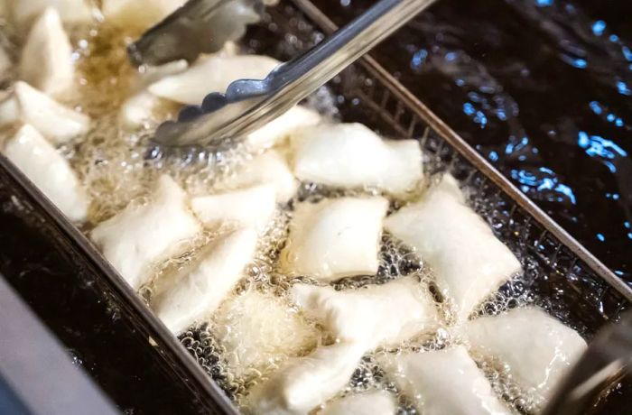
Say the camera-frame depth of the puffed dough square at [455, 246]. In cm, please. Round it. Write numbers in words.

Fifty-six centimetres

